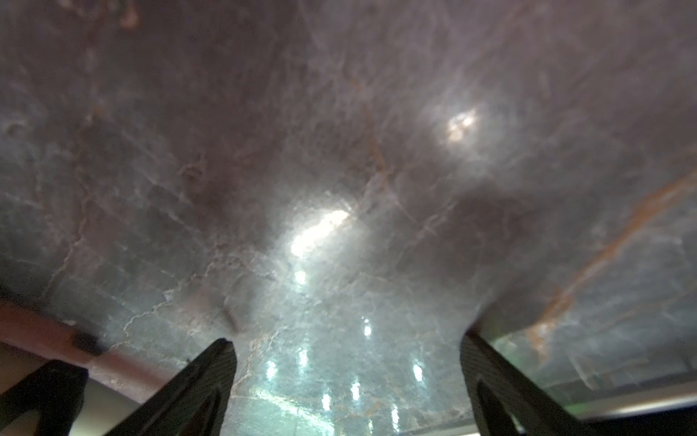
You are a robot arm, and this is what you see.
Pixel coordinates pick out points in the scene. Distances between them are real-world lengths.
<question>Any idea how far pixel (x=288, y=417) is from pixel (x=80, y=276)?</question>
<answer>Roughly 13.3cm in a straight line.</answer>
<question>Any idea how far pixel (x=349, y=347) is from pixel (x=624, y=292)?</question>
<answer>Roughly 9.6cm in a straight line.</answer>
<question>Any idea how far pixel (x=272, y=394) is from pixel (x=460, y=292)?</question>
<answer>Roughly 11.8cm in a straight line.</answer>
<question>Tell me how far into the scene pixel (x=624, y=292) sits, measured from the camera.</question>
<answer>Close to 7.6cm.</answer>
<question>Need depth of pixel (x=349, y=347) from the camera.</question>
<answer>Somewhere near 10.5cm.</answer>
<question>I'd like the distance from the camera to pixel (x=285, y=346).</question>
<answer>I'd say 10.8cm.</answer>
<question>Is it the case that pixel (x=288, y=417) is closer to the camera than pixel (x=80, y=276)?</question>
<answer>No</answer>
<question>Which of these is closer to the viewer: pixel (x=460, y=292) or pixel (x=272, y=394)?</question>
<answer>Closer: pixel (x=460, y=292)</answer>
